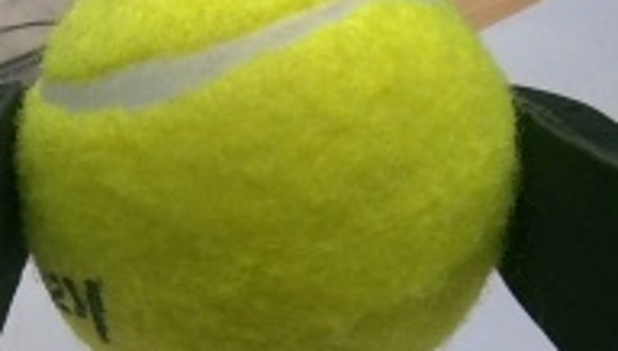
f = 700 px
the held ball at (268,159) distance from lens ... 8.0 cm
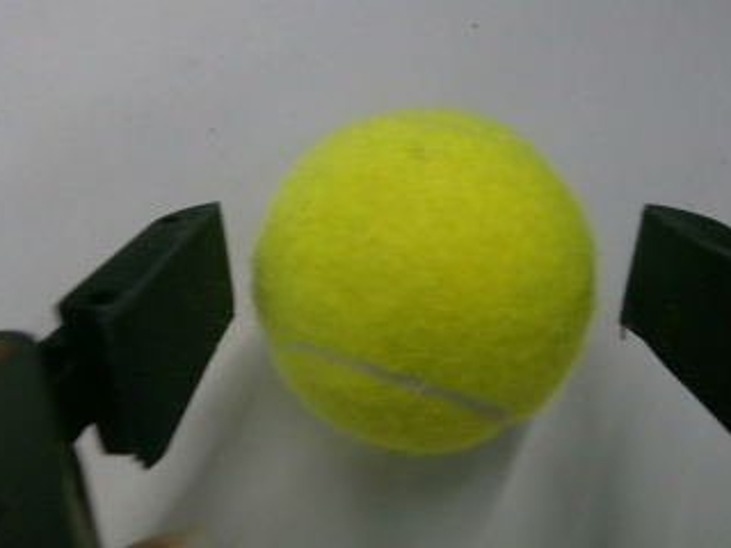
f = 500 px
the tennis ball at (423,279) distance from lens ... 7.0 cm
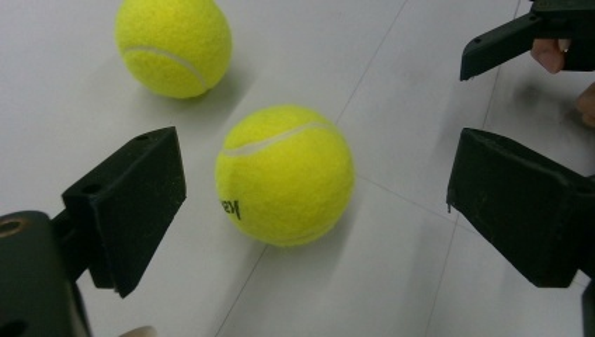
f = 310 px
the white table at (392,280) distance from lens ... 16.4 cm
